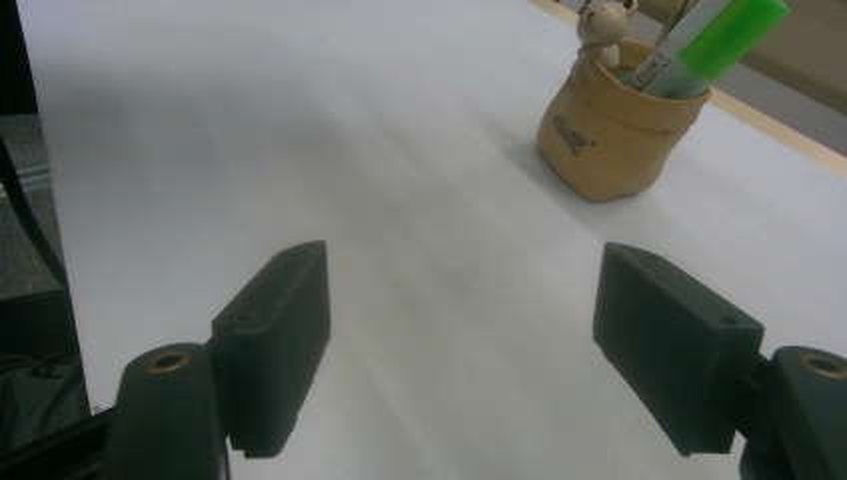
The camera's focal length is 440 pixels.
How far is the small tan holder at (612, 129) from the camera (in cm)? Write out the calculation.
True size ≈ 7.5 cm
Opposite edges: (562, 86), (665, 154)
Size in the image = sqrt((665 - 562)^2 + (154 - 86)^2) = 123 px
Depth = focal length * true size / size in the image = 440 * 7.5 / 123 = 26.8 cm
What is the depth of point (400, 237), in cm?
24.1
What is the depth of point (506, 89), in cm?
37.2
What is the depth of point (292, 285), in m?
0.080
